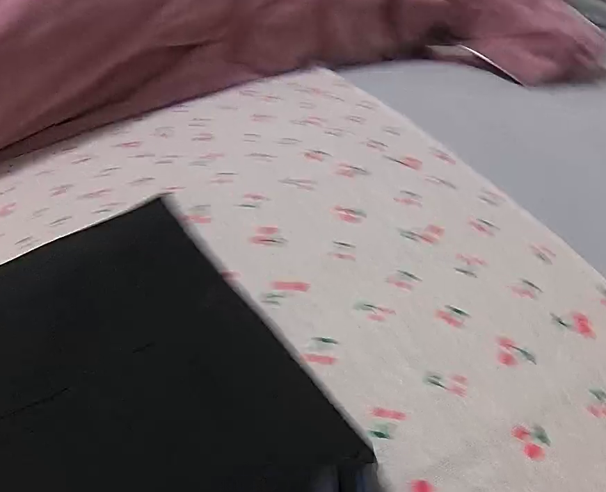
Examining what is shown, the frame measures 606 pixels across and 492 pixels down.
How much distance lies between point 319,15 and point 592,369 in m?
0.38

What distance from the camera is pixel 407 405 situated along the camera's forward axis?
0.551 ft

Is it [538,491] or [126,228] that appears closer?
[538,491]

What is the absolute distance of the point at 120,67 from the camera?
387 mm

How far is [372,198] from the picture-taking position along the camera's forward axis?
10.75 inches

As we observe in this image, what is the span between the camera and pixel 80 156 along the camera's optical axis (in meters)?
0.36

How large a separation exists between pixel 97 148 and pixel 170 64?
99 millimetres

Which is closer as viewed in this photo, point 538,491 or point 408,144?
point 538,491

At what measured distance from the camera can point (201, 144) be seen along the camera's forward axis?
0.35 meters

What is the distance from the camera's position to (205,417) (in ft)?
0.54

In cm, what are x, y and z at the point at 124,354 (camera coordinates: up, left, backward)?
(-4.0, 7.1, -19.2)

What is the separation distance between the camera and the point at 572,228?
25.0 cm

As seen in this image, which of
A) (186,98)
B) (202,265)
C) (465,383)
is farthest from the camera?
(186,98)

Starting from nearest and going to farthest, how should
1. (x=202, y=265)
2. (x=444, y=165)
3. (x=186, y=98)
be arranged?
(x=202, y=265)
(x=444, y=165)
(x=186, y=98)

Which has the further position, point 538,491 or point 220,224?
point 220,224

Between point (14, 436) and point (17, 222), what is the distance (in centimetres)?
17.4

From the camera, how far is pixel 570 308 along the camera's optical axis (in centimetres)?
20.1

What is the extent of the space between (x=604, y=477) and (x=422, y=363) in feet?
0.26

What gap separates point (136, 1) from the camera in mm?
362

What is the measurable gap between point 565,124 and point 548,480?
1.023 feet

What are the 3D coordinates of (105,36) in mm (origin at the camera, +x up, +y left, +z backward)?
(171, 155, -363)

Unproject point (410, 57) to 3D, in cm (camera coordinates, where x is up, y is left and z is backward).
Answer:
(19.3, -10.1, -48.9)

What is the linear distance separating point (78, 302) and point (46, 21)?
248 mm
